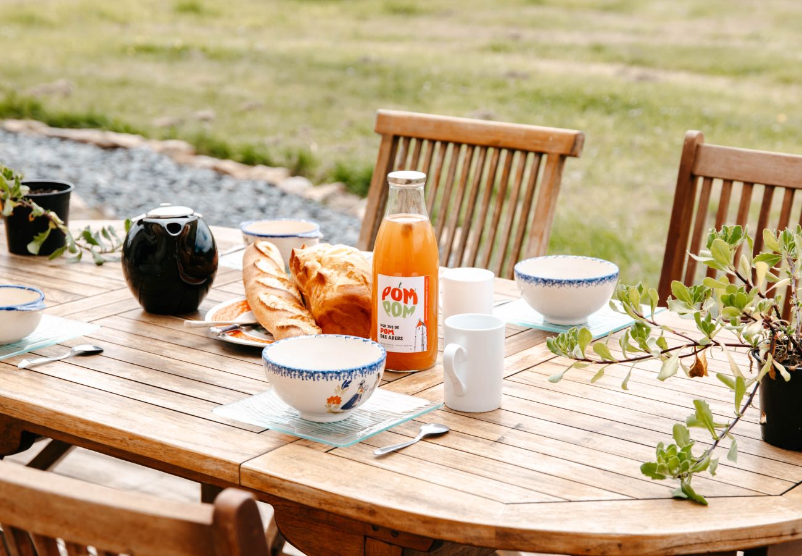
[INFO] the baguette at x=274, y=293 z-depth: 2.0 meters.
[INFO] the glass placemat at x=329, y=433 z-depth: 1.7 meters.
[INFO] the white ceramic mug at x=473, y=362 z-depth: 1.7 meters.
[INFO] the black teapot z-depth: 2.0 meters.
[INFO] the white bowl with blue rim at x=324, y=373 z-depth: 1.6 meters.
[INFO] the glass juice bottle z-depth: 1.8 meters.
